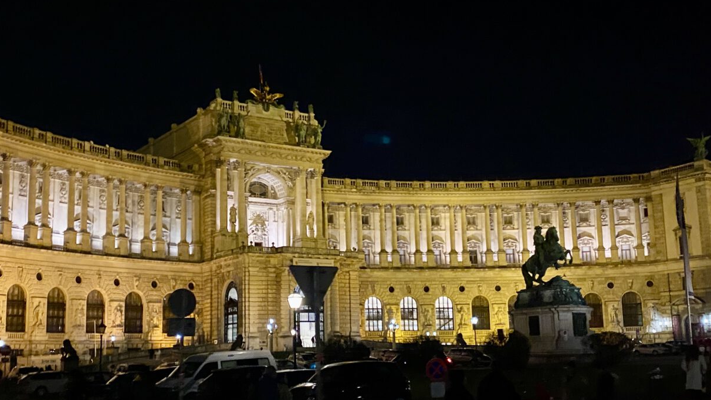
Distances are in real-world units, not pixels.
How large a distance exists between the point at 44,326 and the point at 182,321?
46184 mm

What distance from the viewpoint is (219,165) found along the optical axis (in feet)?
238

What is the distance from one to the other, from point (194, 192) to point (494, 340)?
3067 cm

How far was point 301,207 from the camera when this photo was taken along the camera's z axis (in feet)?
246

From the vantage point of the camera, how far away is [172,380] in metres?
31.5

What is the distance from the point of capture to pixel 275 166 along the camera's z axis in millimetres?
75223

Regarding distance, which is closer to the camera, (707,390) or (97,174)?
(707,390)

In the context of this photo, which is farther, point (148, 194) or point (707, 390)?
point (148, 194)

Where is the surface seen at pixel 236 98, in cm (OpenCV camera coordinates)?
(-1068, -908, 7512)

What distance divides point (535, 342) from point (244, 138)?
39015 mm

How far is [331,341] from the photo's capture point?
5425 cm

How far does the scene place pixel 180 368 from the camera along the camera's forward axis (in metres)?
32.1

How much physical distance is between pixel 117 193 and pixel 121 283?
806cm

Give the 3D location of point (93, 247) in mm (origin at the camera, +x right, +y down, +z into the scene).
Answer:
(-21779, 3920, 69030)

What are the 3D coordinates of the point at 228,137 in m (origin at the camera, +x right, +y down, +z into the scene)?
(-10.97, -5.39, 72.11)

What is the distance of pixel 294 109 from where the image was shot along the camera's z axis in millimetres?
77991

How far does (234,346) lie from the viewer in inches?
2012

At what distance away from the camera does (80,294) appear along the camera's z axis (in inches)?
2553

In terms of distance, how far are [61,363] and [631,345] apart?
39939mm

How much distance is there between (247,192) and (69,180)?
51.4ft
